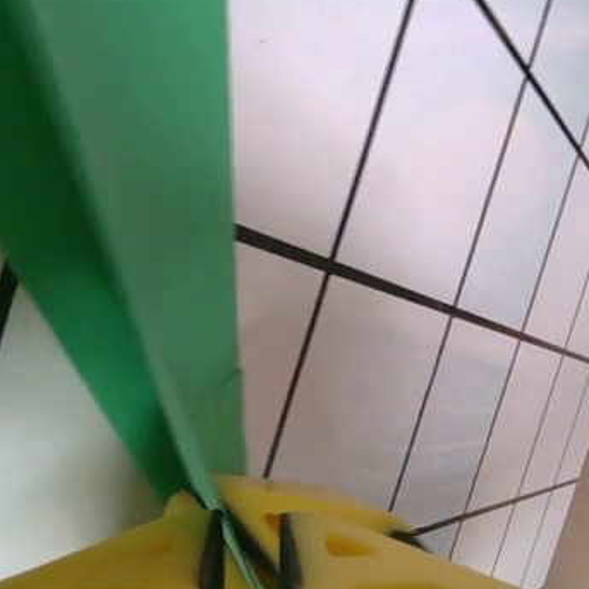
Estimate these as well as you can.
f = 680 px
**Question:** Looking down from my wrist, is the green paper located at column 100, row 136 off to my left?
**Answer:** Yes.

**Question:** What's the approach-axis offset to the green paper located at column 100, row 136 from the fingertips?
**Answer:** 0.049m.

